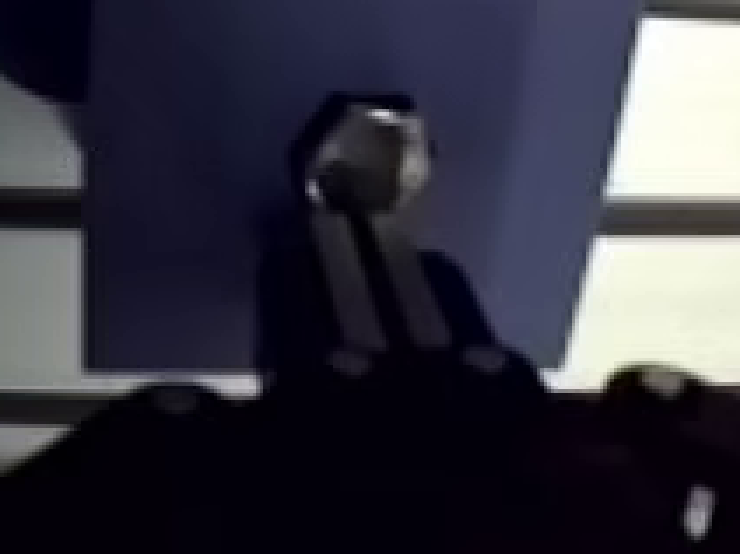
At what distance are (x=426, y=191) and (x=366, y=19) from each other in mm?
27

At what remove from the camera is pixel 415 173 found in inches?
7.25

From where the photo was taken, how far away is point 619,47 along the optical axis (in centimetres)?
18.1

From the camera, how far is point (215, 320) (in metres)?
0.19

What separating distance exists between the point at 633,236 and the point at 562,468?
176 mm

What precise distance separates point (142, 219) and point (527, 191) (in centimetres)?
5.5

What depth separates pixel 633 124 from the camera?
27.2 centimetres

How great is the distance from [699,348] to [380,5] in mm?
164

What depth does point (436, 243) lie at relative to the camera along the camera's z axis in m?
0.19

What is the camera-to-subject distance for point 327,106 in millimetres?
177

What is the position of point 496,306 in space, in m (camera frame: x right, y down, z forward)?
(0.019, 0.005, 0.200)

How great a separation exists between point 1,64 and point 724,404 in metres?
0.14

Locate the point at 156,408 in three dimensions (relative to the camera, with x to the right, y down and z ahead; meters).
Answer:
(-0.021, 0.013, 0.130)

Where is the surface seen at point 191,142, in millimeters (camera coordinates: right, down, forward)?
(-24, -18, 177)

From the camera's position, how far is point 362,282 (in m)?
0.16

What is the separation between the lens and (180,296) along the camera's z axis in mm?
189

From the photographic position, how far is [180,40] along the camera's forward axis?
6.64 inches
